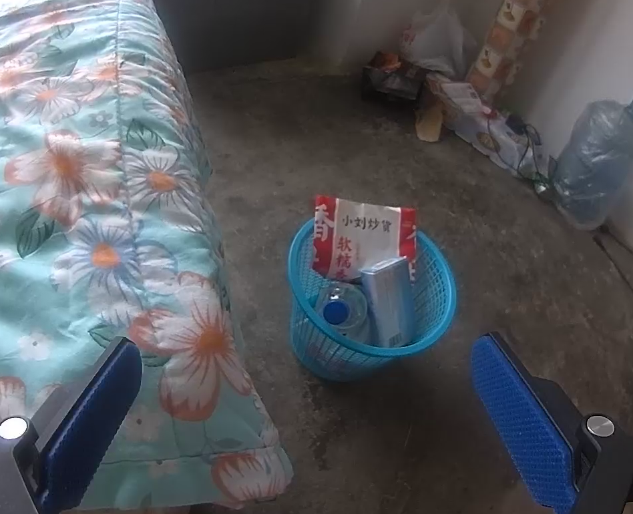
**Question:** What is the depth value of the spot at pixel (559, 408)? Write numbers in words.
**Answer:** three inches

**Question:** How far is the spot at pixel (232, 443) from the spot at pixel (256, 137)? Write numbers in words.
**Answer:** thirty-eight inches

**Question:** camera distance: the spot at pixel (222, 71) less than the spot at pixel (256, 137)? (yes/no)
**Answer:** no

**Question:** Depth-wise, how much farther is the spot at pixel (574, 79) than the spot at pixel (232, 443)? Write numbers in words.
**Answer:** thirty-nine inches

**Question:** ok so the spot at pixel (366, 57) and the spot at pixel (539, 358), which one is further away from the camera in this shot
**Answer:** the spot at pixel (366, 57)

